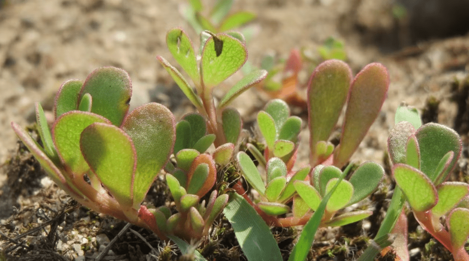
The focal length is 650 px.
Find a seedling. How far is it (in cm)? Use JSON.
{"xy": [210, 77], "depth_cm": 12.2}
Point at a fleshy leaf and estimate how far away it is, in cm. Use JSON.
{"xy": [362, 109], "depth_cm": 12.7}
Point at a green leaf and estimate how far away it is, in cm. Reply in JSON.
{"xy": [149, 143], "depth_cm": 11.1}
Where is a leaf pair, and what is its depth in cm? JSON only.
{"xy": [333, 103], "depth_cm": 13.1}
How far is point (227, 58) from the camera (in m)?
0.118
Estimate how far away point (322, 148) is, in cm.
13.0
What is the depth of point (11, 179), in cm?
14.3
